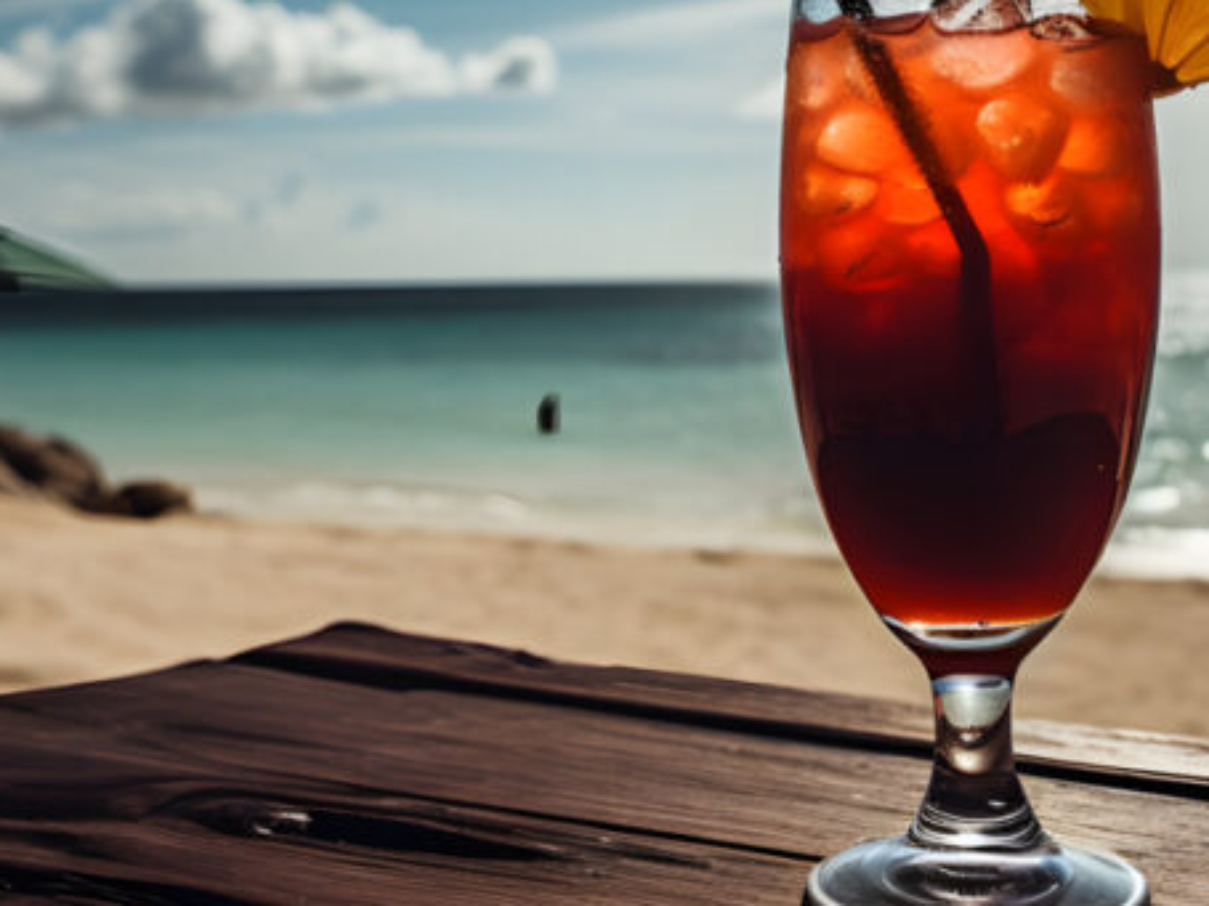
If I'm looking through this camera, how far away is the glass base near [976, 896] (mm)?
356
How far away does the cocktail glass near [971, 383] sit from the point where this was shot (mm)?
389
